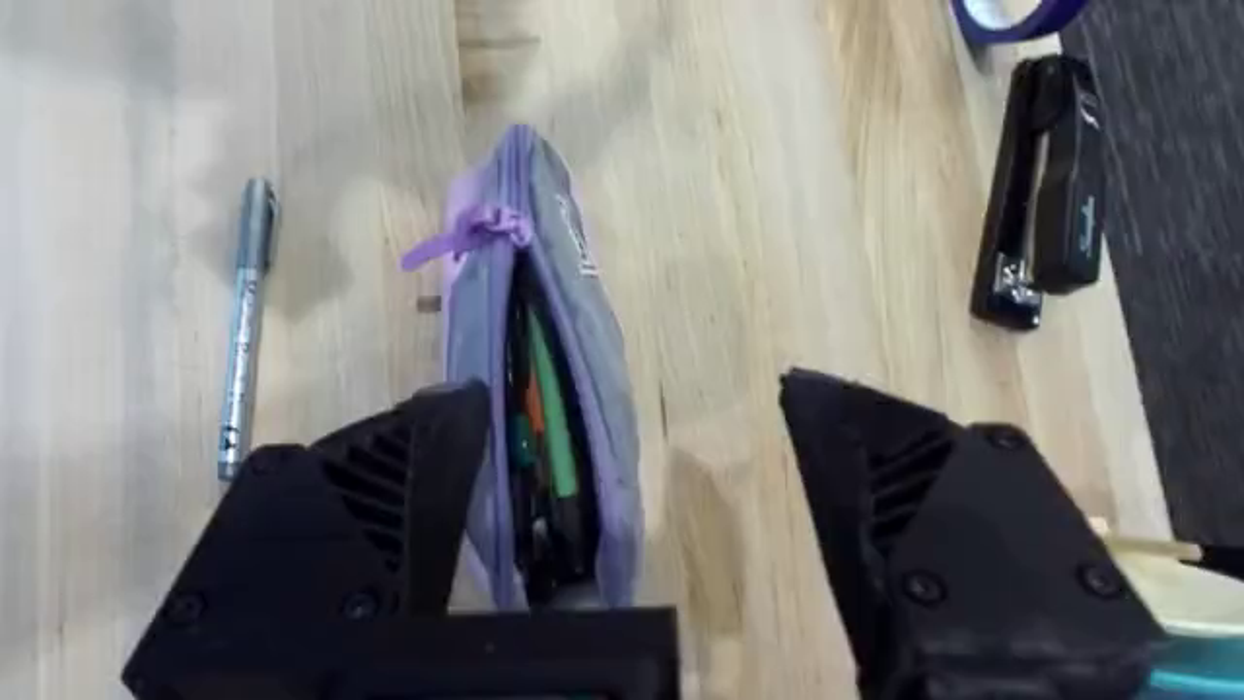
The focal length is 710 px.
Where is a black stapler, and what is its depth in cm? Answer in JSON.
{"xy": [1042, 185], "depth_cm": 41.5}
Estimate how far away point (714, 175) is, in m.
0.409
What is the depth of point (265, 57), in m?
0.362
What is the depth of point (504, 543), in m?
0.261
